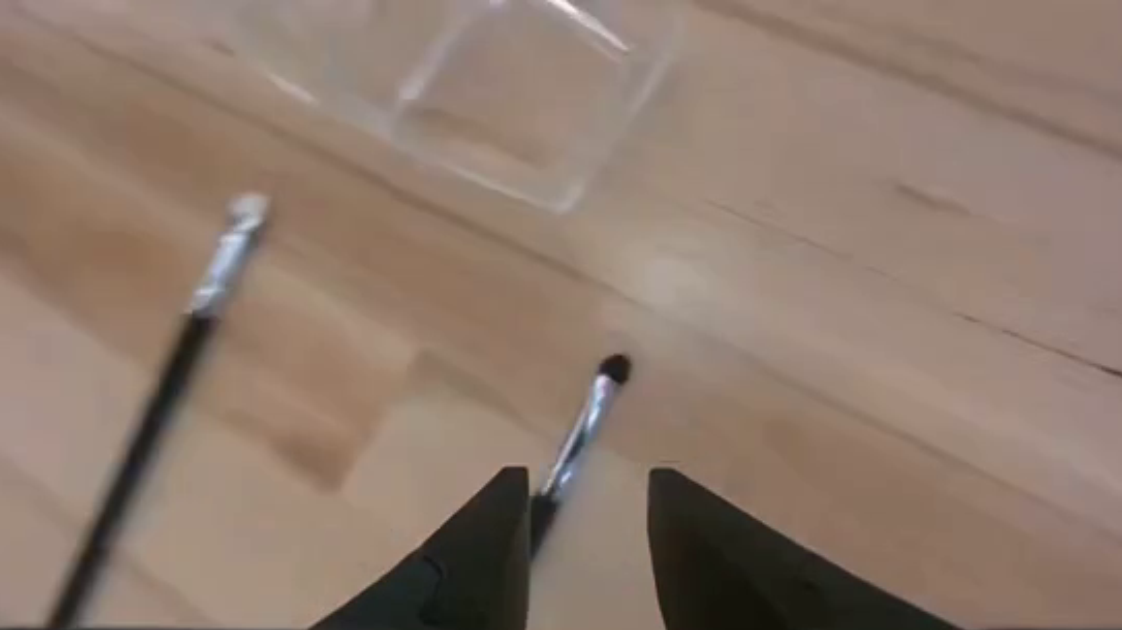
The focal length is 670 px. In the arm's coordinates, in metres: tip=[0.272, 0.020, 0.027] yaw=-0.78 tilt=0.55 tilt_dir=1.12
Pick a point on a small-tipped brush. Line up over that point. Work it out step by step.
Small-tipped brush: pixel (585, 422)
Where the gripper would land: (610, 486)
Gap right in the picture ≈ -0.006 m
Gap up in the picture ≈ 0.014 m
Picture right, in the arm's axes = (cos(yaw), sin(yaw)) = (cos(-0.78), sin(-0.78)) = (0.711, -0.703)
Picture up, in the arm's axes = (-sin(yaw), cos(yaw)) = (0.703, 0.711)
Move = gap right × picture right + gap up × picture up = -0.006 × (0.711, -0.703) + 0.014 × (0.703, 0.711) = (0.006, 0.014) m
New position = tip + move = (0.272, 0.020) + (0.006, 0.014) = (0.278, 0.034) m
Length of the move = √(0.006² + 0.014²) = 0.015 m
Lined up to begin with (within 0.02 m)? 0.015 < 0.02, so yes
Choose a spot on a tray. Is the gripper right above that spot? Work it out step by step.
Tray: pixel (492, 93)
Where the gripper would land: (610, 486)
Gap right in the picture ≈ -0.029 m
Gap up in the picture ≈ 0.102 m
Picture right, in the arm's axes = (cos(yaw), sin(yaw)) = (cos(-0.78), sin(-0.78)) = (0.711, -0.703)
Picture up, in the arm's axes = (-sin(yaw), cos(yaw)) = (0.703, 0.711)
Move = gap right × picture right + gap up × picture up = -0.029 × (0.711, -0.703) + 0.102 × (0.703, 0.711) = (0.051, 0.093) m
New position = tip + move = (0.272, 0.020) + (0.051, 0.093) = (0.323, 0.113) m
Length of the move = √(0.051² + 0.093²) = 0.106 m
Lined up (within 0.02 m)? 0.106 ≥ 0.02, so no
